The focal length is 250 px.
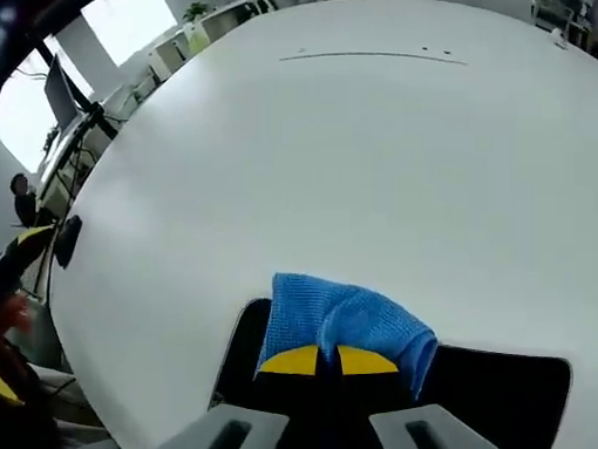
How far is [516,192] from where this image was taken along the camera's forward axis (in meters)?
0.14

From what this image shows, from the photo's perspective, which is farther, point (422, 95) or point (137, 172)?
point (137, 172)

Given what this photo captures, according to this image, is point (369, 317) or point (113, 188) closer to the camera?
point (369, 317)

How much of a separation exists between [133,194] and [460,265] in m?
0.38

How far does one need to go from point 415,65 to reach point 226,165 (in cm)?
27.2

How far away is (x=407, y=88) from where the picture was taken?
0.742 ft

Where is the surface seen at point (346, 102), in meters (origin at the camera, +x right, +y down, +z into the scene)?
(0.049, -0.131, 0.238)

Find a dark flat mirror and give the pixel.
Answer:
(502, 403)

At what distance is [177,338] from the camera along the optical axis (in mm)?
164

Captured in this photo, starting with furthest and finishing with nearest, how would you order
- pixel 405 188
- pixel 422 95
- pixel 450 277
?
1. pixel 422 95
2. pixel 405 188
3. pixel 450 277

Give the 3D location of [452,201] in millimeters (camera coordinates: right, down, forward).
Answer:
(108, -18, 150)

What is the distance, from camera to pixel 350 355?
0.09 meters

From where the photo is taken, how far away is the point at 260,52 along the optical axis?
0.42 meters

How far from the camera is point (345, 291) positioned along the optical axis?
115 mm

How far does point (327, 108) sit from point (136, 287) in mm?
270

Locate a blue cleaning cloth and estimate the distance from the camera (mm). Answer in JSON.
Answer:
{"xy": [347, 317], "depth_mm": 108}

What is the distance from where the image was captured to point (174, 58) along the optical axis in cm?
325.2

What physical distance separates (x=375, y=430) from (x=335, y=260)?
0.374 ft

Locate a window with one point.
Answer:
[133, 15]

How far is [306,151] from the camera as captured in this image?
0.705 feet
